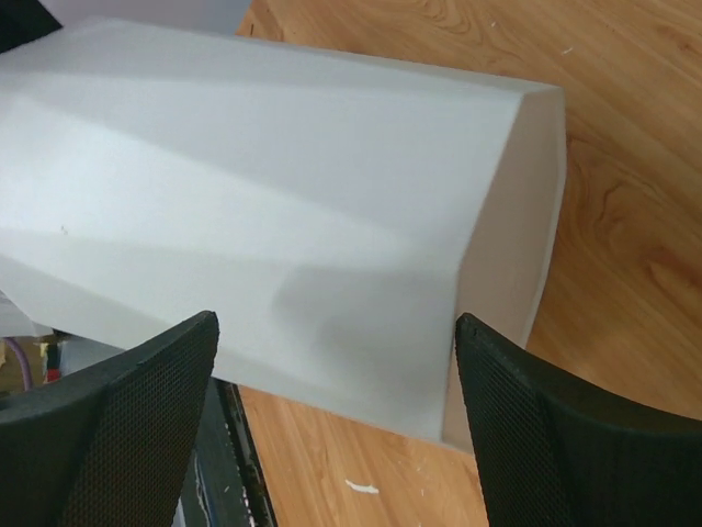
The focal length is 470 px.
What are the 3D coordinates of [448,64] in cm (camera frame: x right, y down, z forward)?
(7.2, -14.9, 34.9)

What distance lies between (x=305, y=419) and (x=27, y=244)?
25.4 cm

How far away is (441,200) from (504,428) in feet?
0.250

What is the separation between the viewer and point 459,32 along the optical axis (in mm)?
346

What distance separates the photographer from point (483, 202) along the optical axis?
0.492 feet

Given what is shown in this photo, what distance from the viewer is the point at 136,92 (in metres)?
0.214

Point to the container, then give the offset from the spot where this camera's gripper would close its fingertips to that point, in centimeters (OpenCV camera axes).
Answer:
[222, 187], offset (-4.3, -4.7, 2.9)

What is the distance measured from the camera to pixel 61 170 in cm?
21.8

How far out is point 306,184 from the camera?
166 mm

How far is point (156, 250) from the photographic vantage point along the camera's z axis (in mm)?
193

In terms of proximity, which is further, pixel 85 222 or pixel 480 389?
pixel 85 222

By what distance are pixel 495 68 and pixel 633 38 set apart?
0.085 m

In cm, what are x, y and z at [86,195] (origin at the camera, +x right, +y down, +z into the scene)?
(-11.9, -3.0, 21.0)

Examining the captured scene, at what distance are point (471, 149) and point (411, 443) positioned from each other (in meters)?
0.230

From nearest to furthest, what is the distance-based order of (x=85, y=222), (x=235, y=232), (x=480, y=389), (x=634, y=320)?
(x=480, y=389) < (x=235, y=232) < (x=85, y=222) < (x=634, y=320)

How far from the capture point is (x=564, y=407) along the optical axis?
75mm

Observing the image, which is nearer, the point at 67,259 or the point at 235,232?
the point at 235,232

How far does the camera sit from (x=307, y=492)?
0.388m
